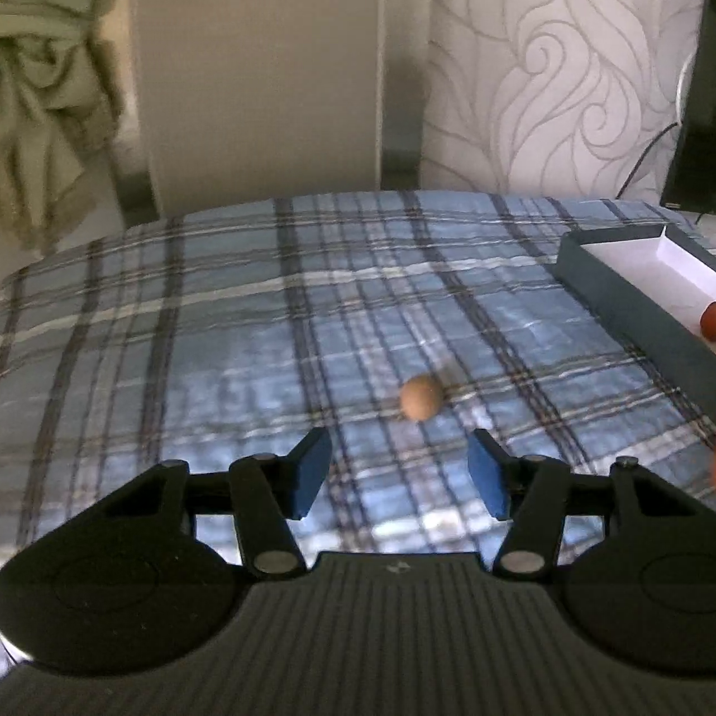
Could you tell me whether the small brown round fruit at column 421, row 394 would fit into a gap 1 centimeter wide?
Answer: No
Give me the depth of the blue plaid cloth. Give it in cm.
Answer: 28 centimeters
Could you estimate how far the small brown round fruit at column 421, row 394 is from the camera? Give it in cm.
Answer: 23 centimeters
